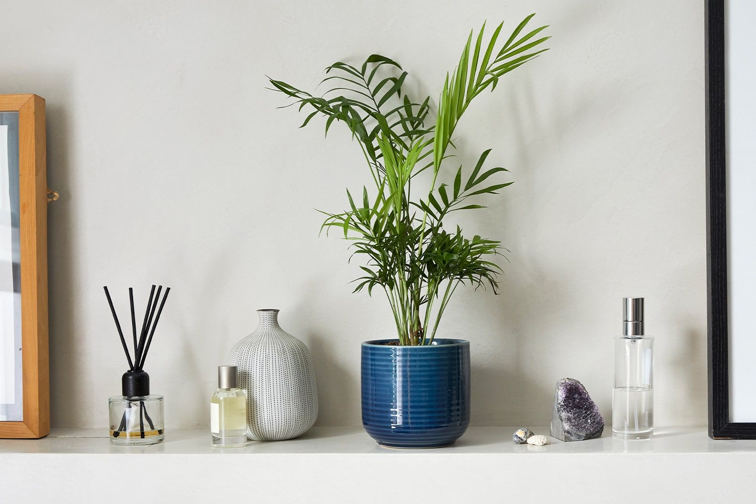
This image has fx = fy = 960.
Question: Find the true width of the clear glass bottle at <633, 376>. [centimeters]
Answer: 5 centimeters

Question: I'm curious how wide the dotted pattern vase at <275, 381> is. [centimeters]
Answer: 10 centimeters

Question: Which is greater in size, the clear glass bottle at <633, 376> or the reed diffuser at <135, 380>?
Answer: the reed diffuser

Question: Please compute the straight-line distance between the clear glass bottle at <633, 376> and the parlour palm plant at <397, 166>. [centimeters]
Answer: 39 centimeters

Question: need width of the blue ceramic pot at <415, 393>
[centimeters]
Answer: 13 centimeters

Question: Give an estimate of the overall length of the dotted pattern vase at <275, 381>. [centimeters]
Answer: 16 centimeters

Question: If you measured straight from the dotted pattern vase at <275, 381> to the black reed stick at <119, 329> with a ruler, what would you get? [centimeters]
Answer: 22 centimeters

